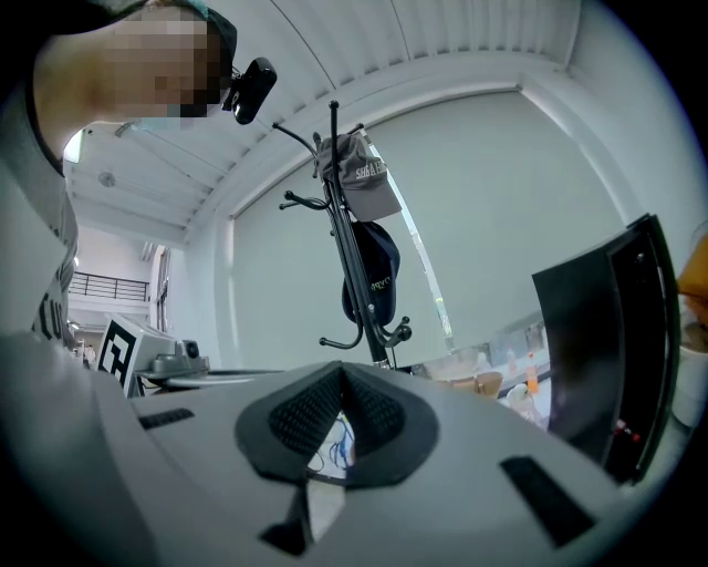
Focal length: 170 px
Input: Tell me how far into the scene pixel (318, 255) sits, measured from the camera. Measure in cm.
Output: 113.5 centimetres
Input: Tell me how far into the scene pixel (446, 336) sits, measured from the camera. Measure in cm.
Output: 77.6 centimetres
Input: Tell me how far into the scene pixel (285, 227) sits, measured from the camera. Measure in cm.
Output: 130.5 centimetres
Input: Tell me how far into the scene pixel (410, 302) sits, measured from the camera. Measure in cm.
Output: 87.8 centimetres
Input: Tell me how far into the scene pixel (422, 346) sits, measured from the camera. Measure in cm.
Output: 83.0 centimetres
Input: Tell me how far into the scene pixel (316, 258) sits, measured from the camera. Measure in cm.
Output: 113.7 centimetres
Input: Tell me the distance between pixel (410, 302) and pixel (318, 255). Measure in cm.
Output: 67.6 centimetres
